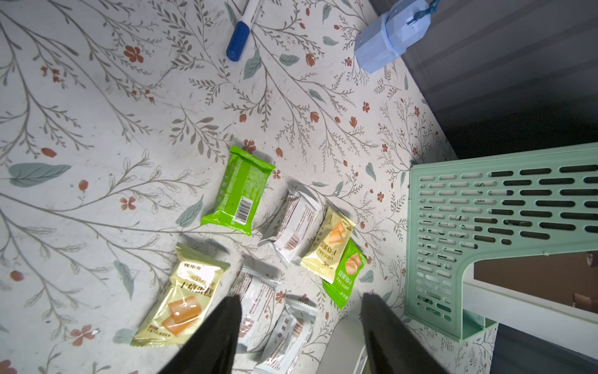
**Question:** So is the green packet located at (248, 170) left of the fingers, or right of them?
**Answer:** left

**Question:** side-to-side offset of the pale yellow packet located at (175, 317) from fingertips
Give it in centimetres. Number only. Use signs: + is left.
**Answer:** 11.0

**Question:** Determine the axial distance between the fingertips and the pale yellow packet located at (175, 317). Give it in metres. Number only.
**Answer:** 0.056

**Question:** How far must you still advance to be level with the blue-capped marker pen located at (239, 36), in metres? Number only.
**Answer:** 0.213

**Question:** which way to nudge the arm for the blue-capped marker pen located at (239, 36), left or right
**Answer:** left

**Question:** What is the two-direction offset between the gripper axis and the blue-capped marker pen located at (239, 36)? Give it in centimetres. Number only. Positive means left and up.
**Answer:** (6.4, 12.2)

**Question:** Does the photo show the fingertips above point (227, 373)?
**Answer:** yes

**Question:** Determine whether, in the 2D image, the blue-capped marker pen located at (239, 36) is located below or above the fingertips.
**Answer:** above

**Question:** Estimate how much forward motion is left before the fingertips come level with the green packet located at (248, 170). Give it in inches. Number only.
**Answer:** 5.9

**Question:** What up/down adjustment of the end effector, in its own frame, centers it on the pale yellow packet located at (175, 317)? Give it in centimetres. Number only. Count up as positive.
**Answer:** -9.5

